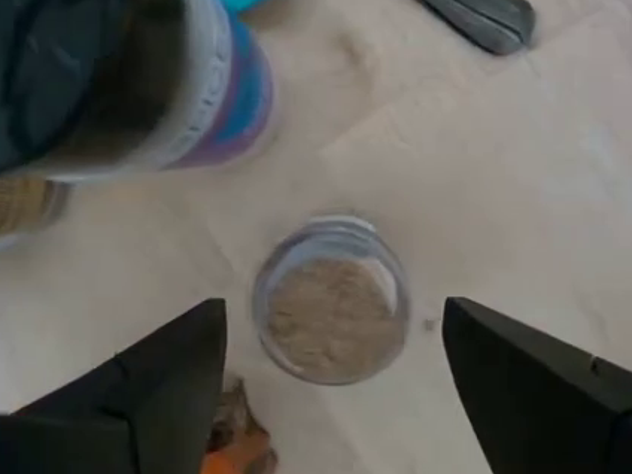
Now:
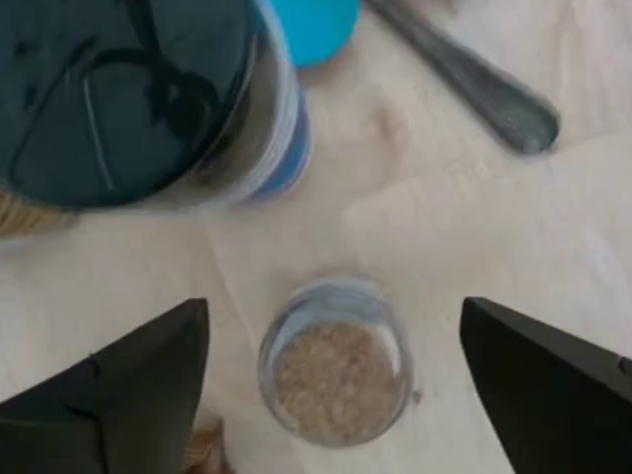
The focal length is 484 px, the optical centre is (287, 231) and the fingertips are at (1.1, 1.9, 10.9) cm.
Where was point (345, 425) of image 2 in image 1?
[346, 360]
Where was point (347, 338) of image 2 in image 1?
[334, 273]
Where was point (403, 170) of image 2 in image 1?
[377, 95]
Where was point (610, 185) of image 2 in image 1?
[600, 71]
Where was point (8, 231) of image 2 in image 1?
out of view
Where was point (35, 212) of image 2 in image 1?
[14, 203]
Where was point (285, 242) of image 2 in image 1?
[270, 189]
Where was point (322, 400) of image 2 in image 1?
[320, 338]
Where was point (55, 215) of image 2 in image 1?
[38, 203]
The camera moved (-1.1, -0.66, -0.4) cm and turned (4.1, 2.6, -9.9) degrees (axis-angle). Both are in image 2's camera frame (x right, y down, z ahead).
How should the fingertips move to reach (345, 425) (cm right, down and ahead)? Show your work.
Match in image 1: (346, 360)
Lens distortion: small
Without the rotation = (346, 360) rotated by (-4.1, -2.6, 9.9) degrees = (299, 404)
Shift in x = 299 − 345 = -46 px
Pixels from centre = 299 − 287 = 12 px
Depth = (focal length × move right − pixels from centre × move ahead) / shift = (484 × (-1.1) − 12 × (-0.4)) / (-46) = (-532.4 − (-4.8)) / (-46) = -527.6 / (-46) = 11.5 cm
Right of the camera = (x − centre x) × depth / focal length = (345 − 287) × 11.5 / 484 = 1.4 cm
Down from the camera = (y − centre y) × depth / focal length = (425 − 231) × 11.5 / 484 = 4.6 cm
Offset = (right, down, depth) − fingertips = (1.4, 4.6, 11.5) − (1.1, 1.9, 10.9) = (0.3, 2.7, 0.6) cm
Between the fingers? no
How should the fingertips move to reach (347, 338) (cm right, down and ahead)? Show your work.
Match in image 1: (334, 273)
Lens distortion: small
Without the rotation = (334, 273) rotated by (-4.1, -2.6, 9.9) degrees = (301, 313)
Shift in x = 301 − 347 = -46 px
Pixels from centre = 301 − 287 = 14 px
Depth = (focal length × move right − pixels from centre × move ahead) / shift = (484 × (-1.1) − 14 × (-0.4)) / (-46) = (-532.4 − (-5.6)) / (-46) = -526.8 / (-46) = 11.5 cm
Right of the camera = (x − centre x) × depth / focal length = (347 − 287) × 11.5 / 484 = 1.4 cm
Down from the camera = (y − centre y) × depth / focal length = (338 − 231) × 11.5 / 484 = 2.5 cm
Offset = (right, down, depth) − fingertips = (1.4, 2.5, 11.5) − (1.1, 1.9, 10.9) = (0.3, 0.6, 0.6) cm
Between the fingers? yes
